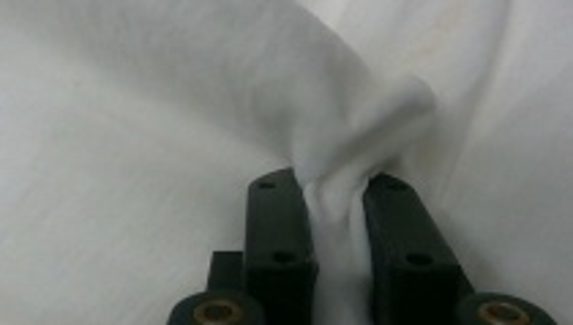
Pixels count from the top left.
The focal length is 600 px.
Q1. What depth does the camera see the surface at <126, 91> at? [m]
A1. Roughly 0.135 metres from the viewpoint.

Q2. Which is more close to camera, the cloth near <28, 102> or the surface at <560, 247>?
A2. The surface at <560, 247>, it seems.

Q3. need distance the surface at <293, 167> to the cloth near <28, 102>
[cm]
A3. My estimate is 6.6 centimetres.

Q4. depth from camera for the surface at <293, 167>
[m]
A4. 0.116 metres, roughly.

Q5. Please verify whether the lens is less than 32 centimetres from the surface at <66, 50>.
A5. Yes

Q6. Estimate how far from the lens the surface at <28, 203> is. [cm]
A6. Roughly 12.1 centimetres from the viewpoint.

